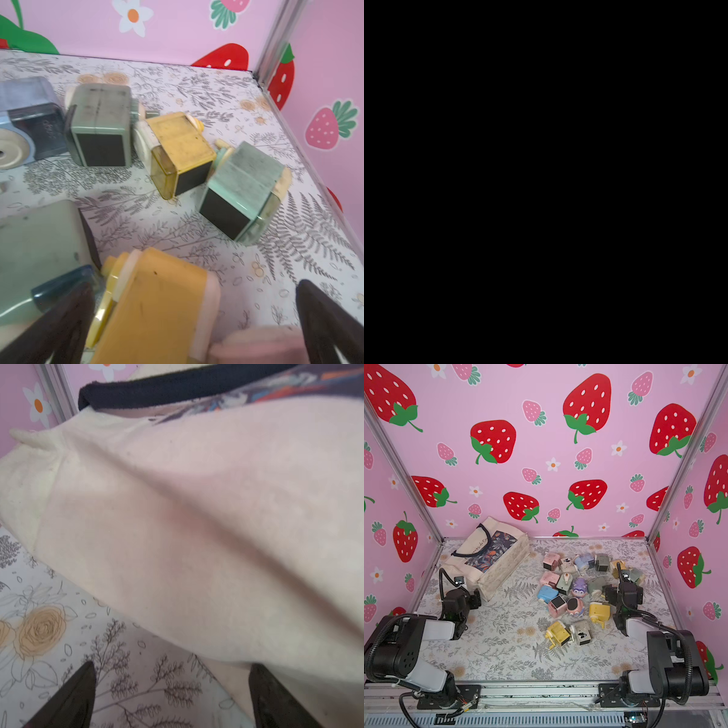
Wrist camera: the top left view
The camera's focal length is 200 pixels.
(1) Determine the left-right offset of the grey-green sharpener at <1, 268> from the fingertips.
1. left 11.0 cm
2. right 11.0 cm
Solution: 1. left 11.0 cm
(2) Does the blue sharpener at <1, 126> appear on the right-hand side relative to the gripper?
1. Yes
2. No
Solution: 2. No
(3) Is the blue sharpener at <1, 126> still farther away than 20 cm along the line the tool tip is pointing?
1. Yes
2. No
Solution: 2. No
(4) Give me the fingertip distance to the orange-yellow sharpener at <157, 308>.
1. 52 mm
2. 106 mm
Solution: 1. 52 mm
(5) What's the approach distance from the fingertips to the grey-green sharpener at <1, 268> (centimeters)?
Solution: 1.8 cm
